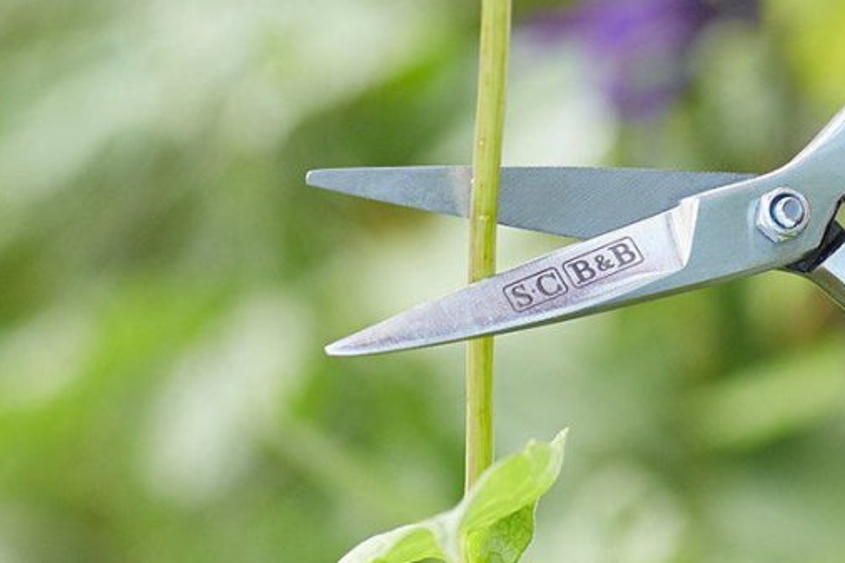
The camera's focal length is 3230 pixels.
[INFO] the stainless steel blade at (612, 271)–the garden scissors at (789, 199) distance: 0.032 m
[INFO] spatial distance the surface at (772, 204) to the surface at (657, 239): 0.020 m
[INFO] the stainless steel blade at (612, 271) range from camera: 0.515 m
